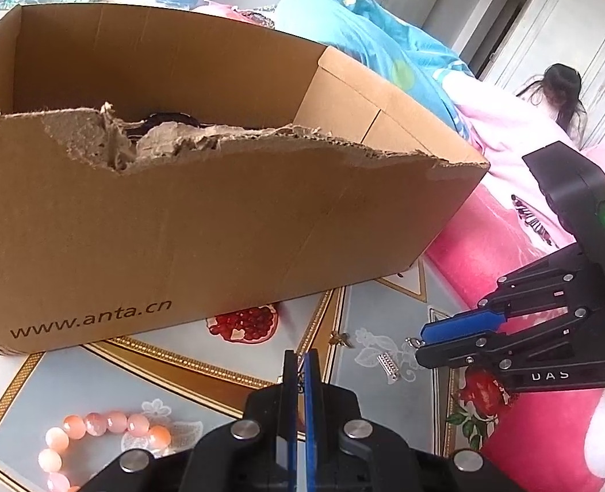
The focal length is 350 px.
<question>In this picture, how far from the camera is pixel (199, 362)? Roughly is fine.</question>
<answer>0.16 m</answer>
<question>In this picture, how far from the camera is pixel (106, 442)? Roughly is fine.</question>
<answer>0.11 m</answer>
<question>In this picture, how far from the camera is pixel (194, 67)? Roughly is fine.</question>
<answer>0.27 m</answer>
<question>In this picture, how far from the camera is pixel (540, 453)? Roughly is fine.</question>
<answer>0.19 m</answer>
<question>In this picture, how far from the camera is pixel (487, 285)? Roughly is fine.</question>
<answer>0.32 m</answer>
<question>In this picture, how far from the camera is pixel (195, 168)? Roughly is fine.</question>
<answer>0.10 m</answer>
